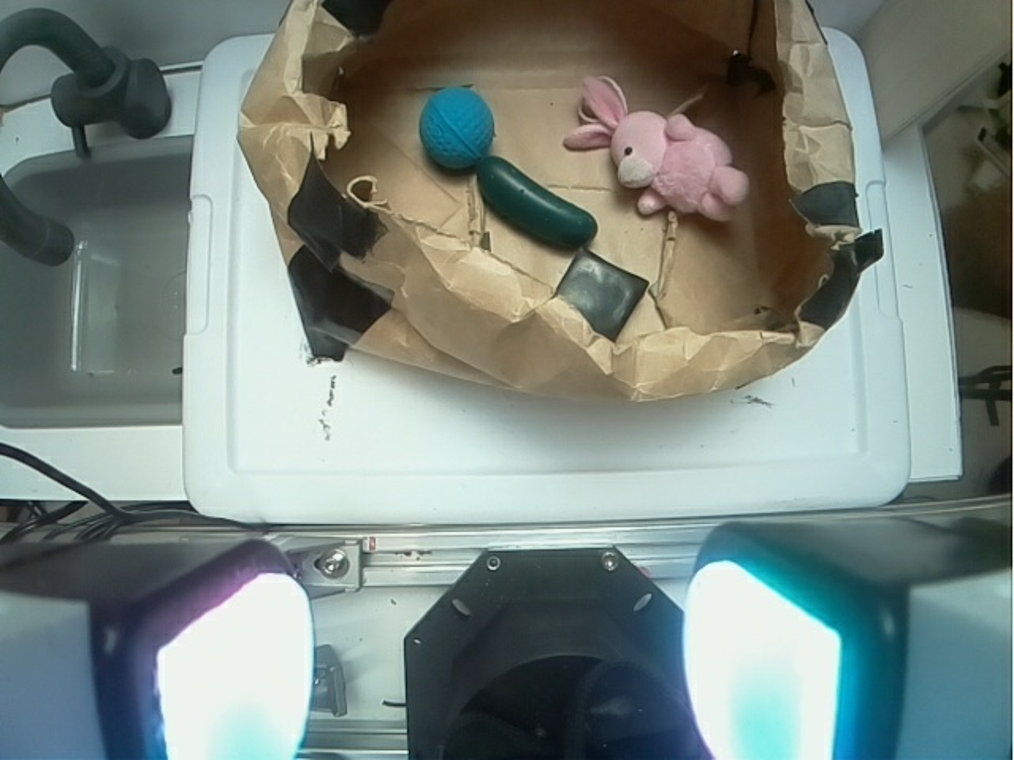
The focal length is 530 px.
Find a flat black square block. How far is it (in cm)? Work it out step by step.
Position in the image: (602, 290)
Opposite edges: (566, 274), (632, 312)
Apparent size = √((632 - 566)² + (312 - 274)²) = 76 px
Real size ≈ 4.0 cm
Distance = focal length · real size / apparent size = 530 · 4.0 / 76 = 27.9 cm
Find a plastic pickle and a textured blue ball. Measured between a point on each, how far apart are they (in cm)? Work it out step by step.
Plastic pickle: pixel (536, 201), depth ≈ 27.7 cm
Textured blue ball: pixel (455, 129), depth ≈ 26.4 cm
Gap across the image ≈ 5.4 cm
Depth gap = 27.7 - 26.4 = 1.3 cm
Total distance = √(gap across the image² + depth gap²) = √(5.4² + 1.3²) = 5.6 cm
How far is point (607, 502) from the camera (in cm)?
28.6
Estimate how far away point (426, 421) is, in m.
0.292
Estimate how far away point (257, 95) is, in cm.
20.6
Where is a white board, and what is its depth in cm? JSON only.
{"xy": [523, 444], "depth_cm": 28.9}
